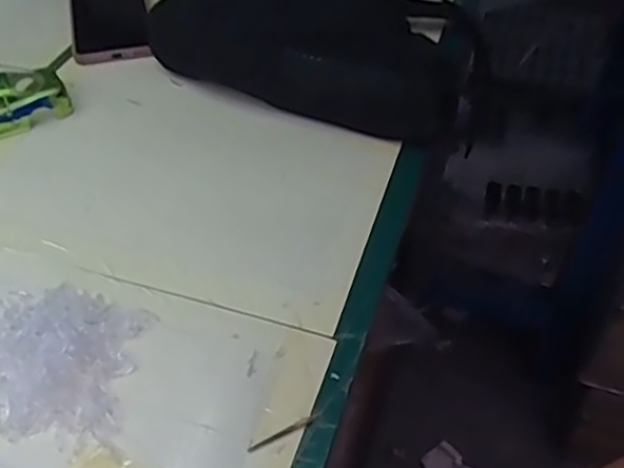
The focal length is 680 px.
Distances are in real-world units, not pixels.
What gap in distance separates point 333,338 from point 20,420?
0.181 meters

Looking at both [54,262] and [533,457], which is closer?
[54,262]

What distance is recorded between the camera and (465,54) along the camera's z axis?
659 mm

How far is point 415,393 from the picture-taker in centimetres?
121.3

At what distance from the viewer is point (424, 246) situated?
3.772 ft

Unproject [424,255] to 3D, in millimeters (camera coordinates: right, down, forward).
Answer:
(185, 37, 1162)

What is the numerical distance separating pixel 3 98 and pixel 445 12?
39.4 cm

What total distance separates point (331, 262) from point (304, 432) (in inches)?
4.73

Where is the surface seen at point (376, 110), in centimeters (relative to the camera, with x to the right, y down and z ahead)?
(4.7, -9.2, 52.0)

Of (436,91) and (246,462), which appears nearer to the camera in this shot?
(246,462)

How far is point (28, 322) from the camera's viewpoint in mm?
392

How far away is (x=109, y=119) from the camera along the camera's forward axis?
558 mm

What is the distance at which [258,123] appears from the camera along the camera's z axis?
21.41 inches

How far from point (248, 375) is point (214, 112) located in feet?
0.839

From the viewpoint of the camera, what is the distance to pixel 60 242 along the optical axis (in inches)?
18.02

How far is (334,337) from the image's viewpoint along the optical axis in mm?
408

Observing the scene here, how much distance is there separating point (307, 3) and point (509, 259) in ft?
2.350

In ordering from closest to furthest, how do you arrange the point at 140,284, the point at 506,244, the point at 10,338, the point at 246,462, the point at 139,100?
the point at 246,462, the point at 10,338, the point at 140,284, the point at 139,100, the point at 506,244

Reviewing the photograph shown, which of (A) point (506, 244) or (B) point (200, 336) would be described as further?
(A) point (506, 244)

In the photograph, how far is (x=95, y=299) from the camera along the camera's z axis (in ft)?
1.359

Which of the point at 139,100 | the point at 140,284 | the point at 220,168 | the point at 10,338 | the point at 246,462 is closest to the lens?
the point at 246,462

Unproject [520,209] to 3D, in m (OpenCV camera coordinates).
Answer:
(0.334, -0.039, 1.139)

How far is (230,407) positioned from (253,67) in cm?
29.1
